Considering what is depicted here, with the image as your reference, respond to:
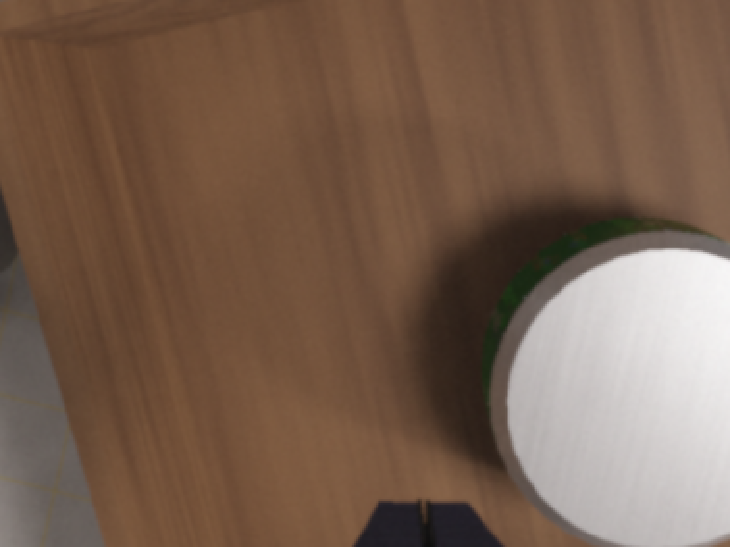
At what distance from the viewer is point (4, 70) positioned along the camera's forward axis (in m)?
0.194

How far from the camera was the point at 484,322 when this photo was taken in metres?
0.266

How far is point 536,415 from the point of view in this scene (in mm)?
234

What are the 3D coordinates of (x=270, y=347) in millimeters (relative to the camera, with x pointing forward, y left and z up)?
(270, 27, -21)

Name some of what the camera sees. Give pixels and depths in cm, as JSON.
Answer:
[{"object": "bin", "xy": [482, 110], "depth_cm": 25.5}, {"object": "can", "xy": [653, 386], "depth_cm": 23.2}]

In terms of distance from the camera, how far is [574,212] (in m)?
0.259

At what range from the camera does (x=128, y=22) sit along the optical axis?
0.218m

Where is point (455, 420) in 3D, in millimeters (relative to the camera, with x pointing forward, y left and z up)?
(272, -26, -42)

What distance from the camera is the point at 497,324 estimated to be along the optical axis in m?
0.247

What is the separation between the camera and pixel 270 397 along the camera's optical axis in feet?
0.896

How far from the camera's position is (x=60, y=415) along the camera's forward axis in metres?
0.280
